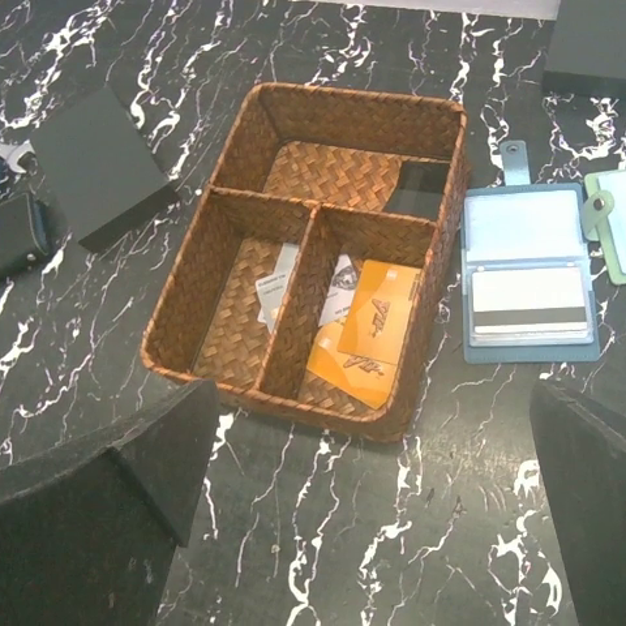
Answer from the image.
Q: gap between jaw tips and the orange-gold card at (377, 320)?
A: About 12.5 inches
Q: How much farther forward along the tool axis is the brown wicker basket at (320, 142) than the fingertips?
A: About 15.5 inches
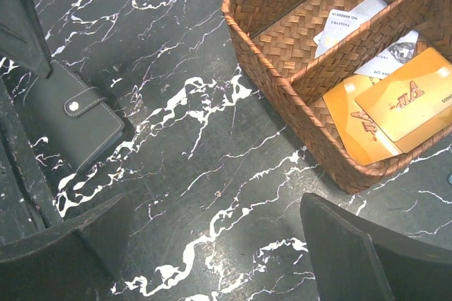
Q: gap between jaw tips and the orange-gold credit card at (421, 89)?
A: About 9.2 inches
